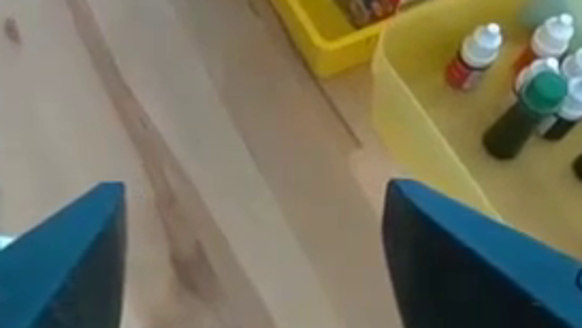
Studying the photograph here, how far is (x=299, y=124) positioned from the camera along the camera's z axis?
38.2cm

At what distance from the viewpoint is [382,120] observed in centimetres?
36.8

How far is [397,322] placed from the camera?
0.345m

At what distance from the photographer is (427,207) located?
98mm

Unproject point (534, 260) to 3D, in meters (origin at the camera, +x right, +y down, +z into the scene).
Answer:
(0.027, 0.011, 0.083)

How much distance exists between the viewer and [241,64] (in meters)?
0.393

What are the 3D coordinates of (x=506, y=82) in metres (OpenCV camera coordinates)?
(0.119, -0.047, 0.402)

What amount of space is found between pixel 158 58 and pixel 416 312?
312mm

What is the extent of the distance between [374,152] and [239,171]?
73 mm

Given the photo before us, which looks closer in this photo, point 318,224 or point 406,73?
point 318,224

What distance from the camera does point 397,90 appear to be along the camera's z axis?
1.070 ft

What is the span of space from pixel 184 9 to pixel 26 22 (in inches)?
3.69

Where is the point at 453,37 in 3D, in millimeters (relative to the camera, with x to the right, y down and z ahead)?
(85, -68, 378)

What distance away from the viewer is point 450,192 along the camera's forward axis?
0.329 m

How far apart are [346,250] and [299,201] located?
3.4cm

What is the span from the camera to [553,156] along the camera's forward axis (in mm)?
390

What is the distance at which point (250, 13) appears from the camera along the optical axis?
0.408 metres

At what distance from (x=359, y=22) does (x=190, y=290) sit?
0.176 meters

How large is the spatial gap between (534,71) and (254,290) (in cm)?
17.6
